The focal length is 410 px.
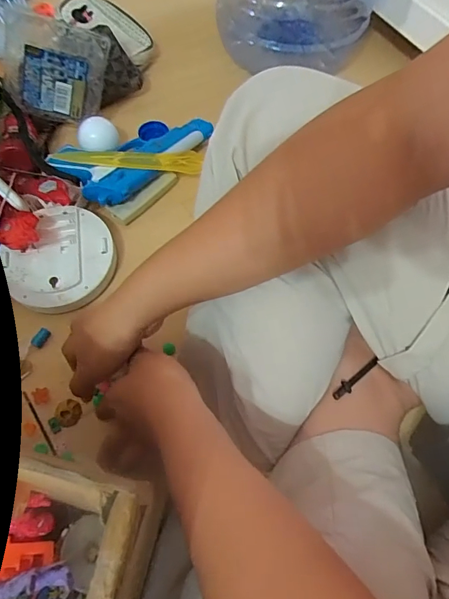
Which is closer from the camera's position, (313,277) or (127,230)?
(313,277)

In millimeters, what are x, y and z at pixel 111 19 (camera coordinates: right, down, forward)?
(-185, -457, 672)

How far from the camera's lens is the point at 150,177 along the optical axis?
0.534 m

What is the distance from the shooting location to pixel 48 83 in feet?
1.673

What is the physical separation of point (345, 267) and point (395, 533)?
18.6 centimetres

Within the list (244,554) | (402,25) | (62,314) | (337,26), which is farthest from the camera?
(402,25)

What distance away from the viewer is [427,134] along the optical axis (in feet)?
0.787

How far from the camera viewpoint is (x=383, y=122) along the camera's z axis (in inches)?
9.87

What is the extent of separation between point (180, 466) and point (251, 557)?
2.62 inches

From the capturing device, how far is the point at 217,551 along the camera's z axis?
0.197 m

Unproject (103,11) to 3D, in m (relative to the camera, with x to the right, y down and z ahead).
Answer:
(-0.199, -0.473, 0.675)

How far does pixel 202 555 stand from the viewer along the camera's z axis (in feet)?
0.677

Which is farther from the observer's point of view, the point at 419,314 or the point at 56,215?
the point at 56,215

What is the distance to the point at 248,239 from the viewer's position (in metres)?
0.285

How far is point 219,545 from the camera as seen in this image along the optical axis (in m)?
0.198

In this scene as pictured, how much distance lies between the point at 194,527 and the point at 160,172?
1.435ft

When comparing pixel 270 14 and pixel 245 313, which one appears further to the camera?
pixel 270 14

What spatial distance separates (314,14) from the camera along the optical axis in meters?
0.572

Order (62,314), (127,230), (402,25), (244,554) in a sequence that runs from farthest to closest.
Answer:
(402,25)
(127,230)
(62,314)
(244,554)

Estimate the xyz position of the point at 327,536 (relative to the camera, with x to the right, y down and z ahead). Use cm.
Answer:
(6.3, 14.5, 25.4)

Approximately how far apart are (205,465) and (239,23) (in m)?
0.638

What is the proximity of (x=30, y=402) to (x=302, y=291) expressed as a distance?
0.309 meters

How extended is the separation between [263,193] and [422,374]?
20.1cm
